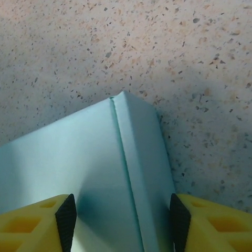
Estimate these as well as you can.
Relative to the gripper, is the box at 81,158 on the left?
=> yes
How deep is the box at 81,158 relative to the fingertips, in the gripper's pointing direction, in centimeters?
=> 1.4 centimeters
